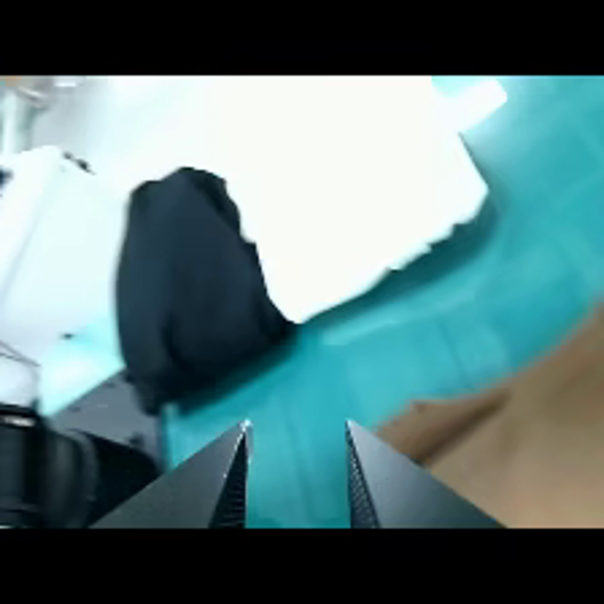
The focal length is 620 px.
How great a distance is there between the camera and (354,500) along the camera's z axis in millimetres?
146

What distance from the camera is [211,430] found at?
47.9 cm

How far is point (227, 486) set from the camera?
0.13m

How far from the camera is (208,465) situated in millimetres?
132

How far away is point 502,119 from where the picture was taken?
41.9 cm

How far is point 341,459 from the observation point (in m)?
0.40

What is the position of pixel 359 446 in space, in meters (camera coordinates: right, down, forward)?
(0.022, 0.025, 0.142)

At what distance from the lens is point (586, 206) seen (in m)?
0.36

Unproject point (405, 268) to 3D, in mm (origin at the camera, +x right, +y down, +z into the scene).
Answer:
(98, -46, 421)

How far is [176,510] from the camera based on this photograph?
0.11 metres

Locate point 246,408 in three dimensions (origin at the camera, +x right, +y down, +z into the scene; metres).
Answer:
(-0.012, 0.055, 0.464)

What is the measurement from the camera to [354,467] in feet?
0.46
